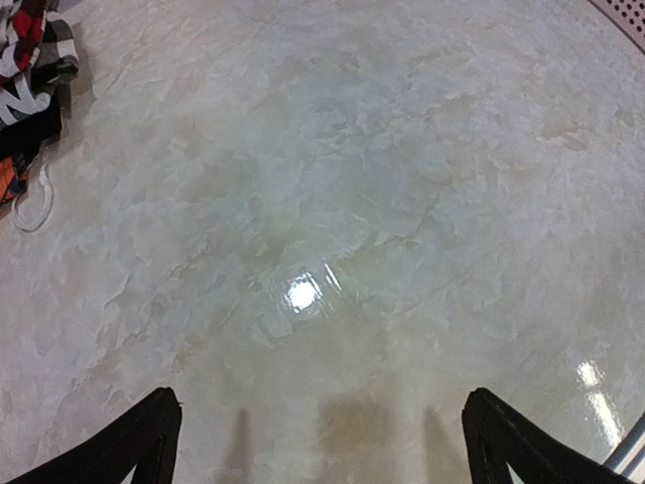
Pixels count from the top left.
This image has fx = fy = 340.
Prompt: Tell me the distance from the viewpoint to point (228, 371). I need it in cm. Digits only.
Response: 17

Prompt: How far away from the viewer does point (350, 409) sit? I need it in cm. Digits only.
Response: 16

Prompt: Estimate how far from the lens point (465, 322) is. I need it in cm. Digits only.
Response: 18

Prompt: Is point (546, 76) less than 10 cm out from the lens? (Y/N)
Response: N

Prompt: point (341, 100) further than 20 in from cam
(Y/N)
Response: N

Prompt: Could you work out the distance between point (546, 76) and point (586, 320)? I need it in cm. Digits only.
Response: 22

